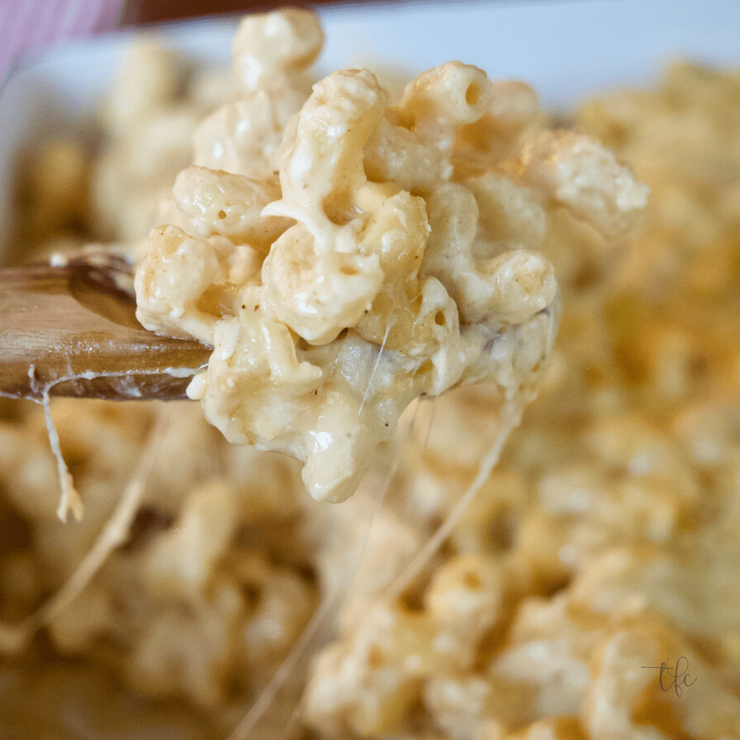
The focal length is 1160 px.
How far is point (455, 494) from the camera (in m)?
0.225
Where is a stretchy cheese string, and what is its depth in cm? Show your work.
Location: (465, 501)
Edges: (392, 600), (525, 402)
Span in the image = √((525 − 392)² + (600 − 402)²) = 239 px
Actual span ≈ 4.5 cm
Distance = focal length × actual span ÷ span in the image = 1160 × 4.5 ÷ 239 = 21.8 cm
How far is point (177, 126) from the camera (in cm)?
25.9
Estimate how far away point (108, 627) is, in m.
0.228
